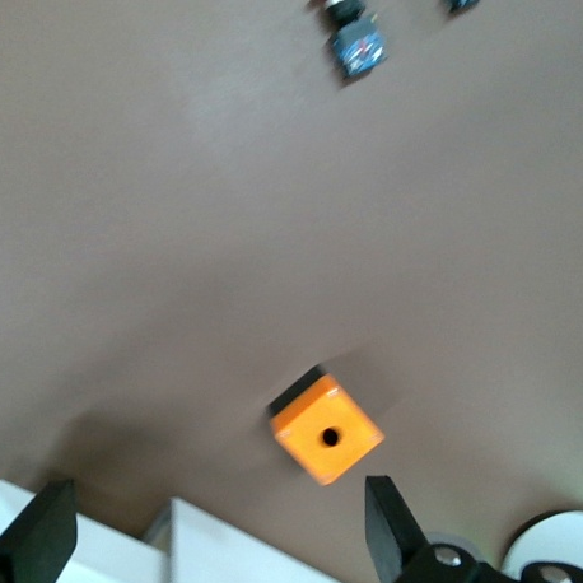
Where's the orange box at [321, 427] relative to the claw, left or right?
right

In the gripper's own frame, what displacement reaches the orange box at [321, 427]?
3.1 inches to the right, 3.4 inches down and 11.4 inches forward

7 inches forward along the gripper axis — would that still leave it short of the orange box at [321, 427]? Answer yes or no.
yes

